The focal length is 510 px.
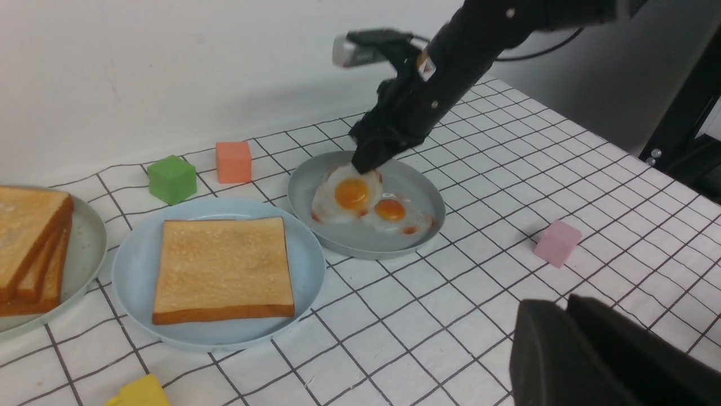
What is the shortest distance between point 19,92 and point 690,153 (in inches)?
46.11

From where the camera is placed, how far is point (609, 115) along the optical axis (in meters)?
1.48

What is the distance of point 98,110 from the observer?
0.56m

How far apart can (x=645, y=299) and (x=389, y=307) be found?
309mm

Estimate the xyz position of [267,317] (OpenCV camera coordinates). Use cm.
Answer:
(-8.8, 9.8, 46.3)

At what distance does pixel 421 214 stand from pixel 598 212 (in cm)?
28.2

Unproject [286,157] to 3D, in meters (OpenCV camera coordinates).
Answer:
(-0.106, -0.072, 0.697)

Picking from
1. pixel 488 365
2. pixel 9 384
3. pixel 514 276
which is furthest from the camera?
pixel 514 276

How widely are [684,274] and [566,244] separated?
17.7 cm

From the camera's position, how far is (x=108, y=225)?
0.53 metres

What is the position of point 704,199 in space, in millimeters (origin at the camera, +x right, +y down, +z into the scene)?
(545, -15, 818)

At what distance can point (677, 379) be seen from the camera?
0.277 feet

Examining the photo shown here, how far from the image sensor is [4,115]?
497 millimetres

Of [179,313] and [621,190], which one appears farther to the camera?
[621,190]

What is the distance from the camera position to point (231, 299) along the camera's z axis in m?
0.45

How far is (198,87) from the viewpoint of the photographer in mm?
620

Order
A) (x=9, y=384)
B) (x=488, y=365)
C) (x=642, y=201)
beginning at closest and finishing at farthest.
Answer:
1. (x=9, y=384)
2. (x=488, y=365)
3. (x=642, y=201)

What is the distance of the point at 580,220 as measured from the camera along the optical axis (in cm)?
70.4

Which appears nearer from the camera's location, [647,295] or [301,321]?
[301,321]

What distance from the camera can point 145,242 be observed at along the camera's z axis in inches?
19.99

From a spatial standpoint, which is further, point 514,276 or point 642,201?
point 642,201

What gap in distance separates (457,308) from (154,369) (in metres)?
0.29

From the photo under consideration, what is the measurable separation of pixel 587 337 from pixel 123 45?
1.848 ft
